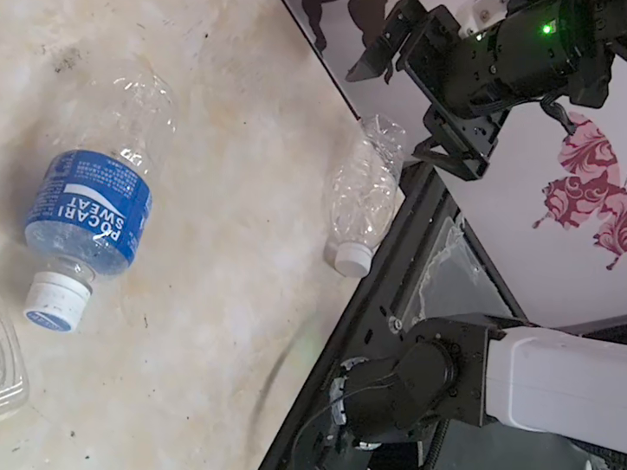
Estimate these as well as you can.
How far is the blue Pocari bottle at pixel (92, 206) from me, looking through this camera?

32.0 cm

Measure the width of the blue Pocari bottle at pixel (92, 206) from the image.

6.1 cm

